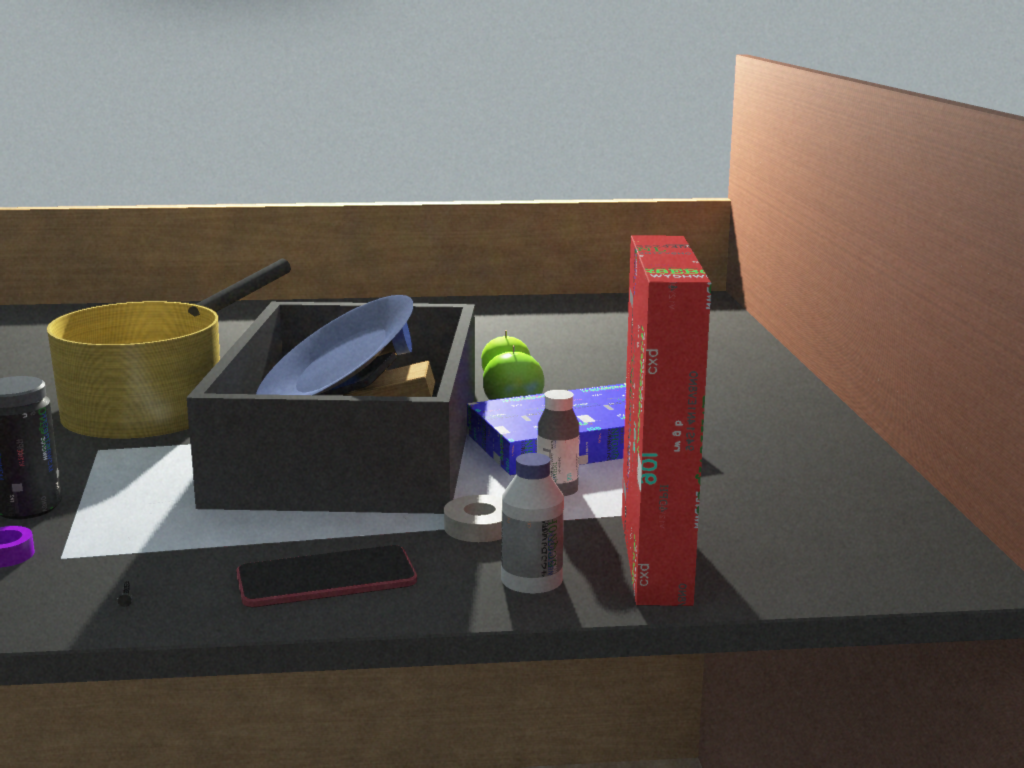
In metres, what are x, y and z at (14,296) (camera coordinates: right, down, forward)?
(-0.816, -0.144, 2.041)

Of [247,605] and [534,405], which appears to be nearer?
[247,605]

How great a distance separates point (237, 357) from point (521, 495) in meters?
0.45

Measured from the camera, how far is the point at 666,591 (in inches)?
42.20

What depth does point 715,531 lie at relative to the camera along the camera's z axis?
4.006ft

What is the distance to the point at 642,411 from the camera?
3.387 feet

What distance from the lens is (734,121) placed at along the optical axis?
6.791 feet

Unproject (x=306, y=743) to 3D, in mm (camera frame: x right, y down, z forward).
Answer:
(-389, 681, 2355)

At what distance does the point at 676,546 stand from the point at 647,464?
0.08 m

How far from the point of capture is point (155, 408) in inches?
57.35

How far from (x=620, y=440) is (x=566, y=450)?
0.13 metres

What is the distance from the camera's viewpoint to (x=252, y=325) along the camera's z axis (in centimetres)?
148.2

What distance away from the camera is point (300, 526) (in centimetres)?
122.8

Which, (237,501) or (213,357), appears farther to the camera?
(213,357)

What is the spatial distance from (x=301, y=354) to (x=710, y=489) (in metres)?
0.49

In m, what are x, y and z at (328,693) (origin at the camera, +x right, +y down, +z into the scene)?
(-0.343, 0.579, 2.326)

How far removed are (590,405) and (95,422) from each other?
1.903 ft

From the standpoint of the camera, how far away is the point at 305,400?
1225 mm

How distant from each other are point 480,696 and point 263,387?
116.2 cm

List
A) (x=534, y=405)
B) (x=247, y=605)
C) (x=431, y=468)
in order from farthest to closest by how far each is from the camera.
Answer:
1. (x=534, y=405)
2. (x=431, y=468)
3. (x=247, y=605)

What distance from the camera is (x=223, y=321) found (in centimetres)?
195.1

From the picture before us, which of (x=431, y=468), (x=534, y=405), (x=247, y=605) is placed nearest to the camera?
(x=247, y=605)
